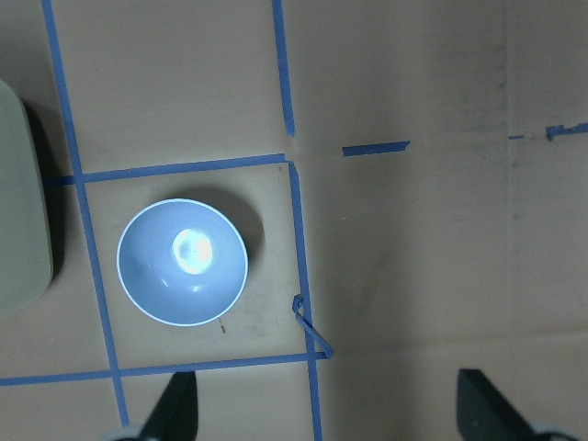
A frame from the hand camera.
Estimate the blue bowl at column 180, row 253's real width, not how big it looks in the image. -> Approx. 13.8 centimeters.
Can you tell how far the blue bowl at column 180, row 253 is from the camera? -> Approx. 49.2 centimeters.
